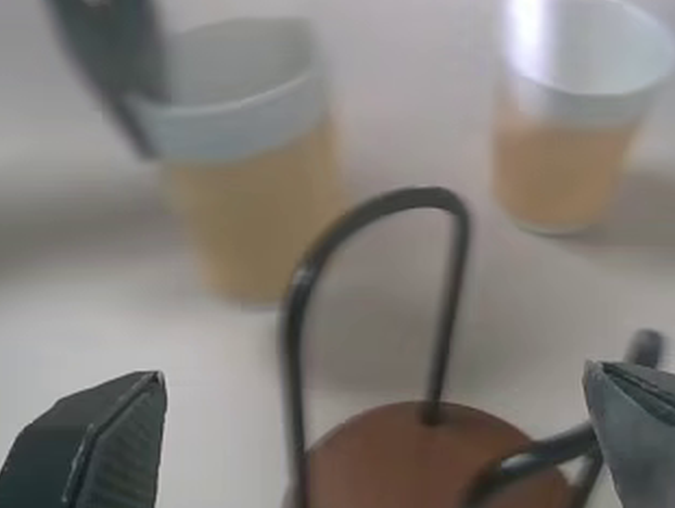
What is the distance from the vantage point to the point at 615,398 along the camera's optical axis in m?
0.090

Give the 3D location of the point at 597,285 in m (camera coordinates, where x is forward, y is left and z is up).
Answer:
(0.377, -0.113, -0.014)

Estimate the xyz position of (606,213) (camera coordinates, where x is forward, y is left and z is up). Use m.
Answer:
(0.408, -0.126, 0.018)

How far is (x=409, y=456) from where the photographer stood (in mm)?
312

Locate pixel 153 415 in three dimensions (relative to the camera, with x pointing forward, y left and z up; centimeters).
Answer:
(9.1, 2.0, -1.8)

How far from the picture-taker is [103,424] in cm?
7.9

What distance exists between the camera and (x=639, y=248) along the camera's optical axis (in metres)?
0.392

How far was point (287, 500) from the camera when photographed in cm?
30.6

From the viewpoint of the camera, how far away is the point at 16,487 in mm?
69

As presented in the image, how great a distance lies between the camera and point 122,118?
0.963 ft

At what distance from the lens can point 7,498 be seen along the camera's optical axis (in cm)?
6.8

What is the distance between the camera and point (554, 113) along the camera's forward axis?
1.161 feet
